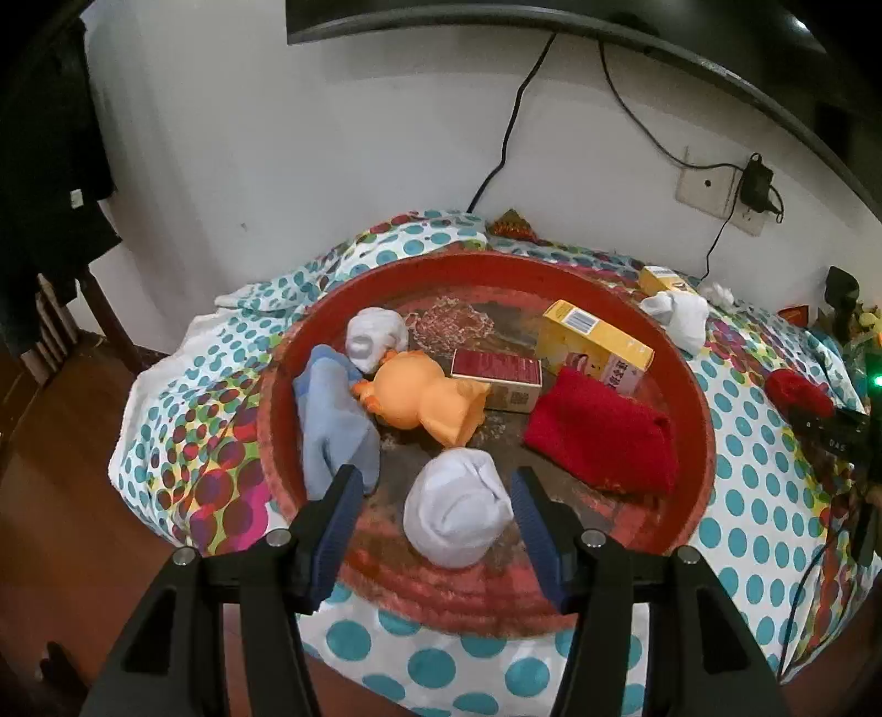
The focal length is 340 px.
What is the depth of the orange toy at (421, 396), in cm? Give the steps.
Real span ≈ 4.7 cm
Opposite edges: (405, 429), (437, 364)
Apparent span = √((437 - 405)² + (429 - 364)²) = 72 px
Distance from the camera = focal length × real span / apparent span = 340 × 4.7 / 72 = 22.2 cm
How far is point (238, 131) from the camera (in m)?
0.399
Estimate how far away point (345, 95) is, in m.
0.346
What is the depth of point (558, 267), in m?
0.317
